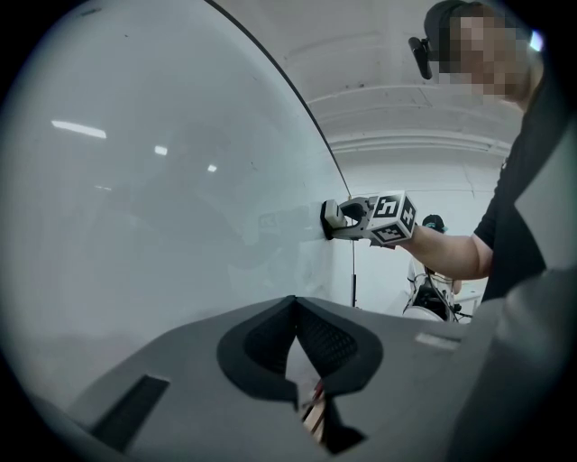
**Which is at a greater distance from the camera, the point at 233,226 or the point at 297,109?**
The point at 297,109.

**Camera distance of the point at 309,281?**
About 23.6cm.

**Tell me which of the point at 233,157 and the point at 266,225 is more distant from the lens.**
The point at 266,225.

**How far off is the point at 242,280 from whoever took this picture?**
About 11.4cm.

**What's the depth of the point at 190,312 in this frame?**
About 7.2cm.

**Let me check the distance from the point at 190,312 to the point at 309,281.**
About 19.7cm.

**The point at 297,109 to the point at 233,226, how far?**
About 31.9cm.

